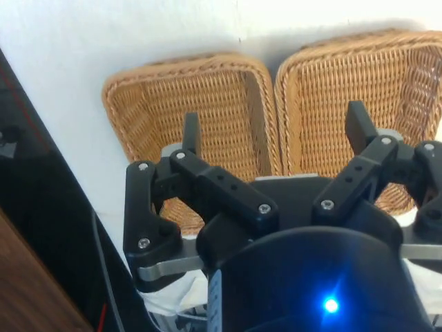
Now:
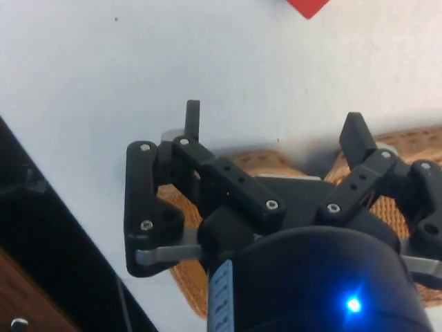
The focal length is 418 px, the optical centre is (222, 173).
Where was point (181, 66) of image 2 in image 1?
out of view
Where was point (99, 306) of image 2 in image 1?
[66, 264]
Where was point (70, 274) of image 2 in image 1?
[36, 236]
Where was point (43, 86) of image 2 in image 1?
out of view
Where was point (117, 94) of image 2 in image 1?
out of view
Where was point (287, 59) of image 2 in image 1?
out of view
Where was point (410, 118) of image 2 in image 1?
[358, 20]
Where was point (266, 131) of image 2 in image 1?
[229, 29]
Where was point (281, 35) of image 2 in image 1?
out of view
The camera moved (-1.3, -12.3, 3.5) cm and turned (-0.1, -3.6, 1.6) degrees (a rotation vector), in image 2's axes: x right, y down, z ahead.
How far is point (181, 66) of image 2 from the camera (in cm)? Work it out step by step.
Match in image 1: out of view, so can't triangulate
Estimated depth ≈ 40.5 cm
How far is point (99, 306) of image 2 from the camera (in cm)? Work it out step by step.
Match in image 1: (66, 264)
Lens distortion: small
Corrected for the turn = (66, 264) rotated by (0.1, 3.6, -1.6) degrees = (98, 265)
Shift in y = 265 - 306 = -41 px
Pixels from centre = 265 - 173 = 92 px
Depth = (focal length · move down - pixels from centre · move ahead) / shift = (418 · (-12.3) - 92 · 3.5) / (-41) = (-5141.4 - 322) / (-41) = -5463.4 / (-41) = 133.3 cm
